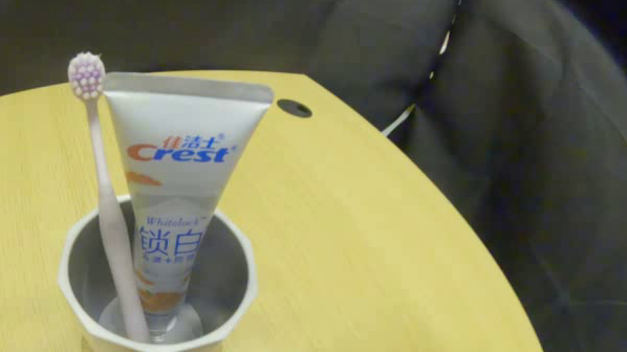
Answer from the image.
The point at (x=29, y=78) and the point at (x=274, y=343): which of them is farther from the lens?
The point at (x=29, y=78)
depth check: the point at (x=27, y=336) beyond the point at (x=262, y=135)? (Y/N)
N
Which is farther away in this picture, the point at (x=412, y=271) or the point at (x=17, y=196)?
The point at (x=412, y=271)
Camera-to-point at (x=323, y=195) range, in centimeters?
39.4 cm
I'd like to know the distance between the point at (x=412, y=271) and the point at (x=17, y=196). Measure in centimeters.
42.9 cm
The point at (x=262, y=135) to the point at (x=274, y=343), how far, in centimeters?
30.3 cm
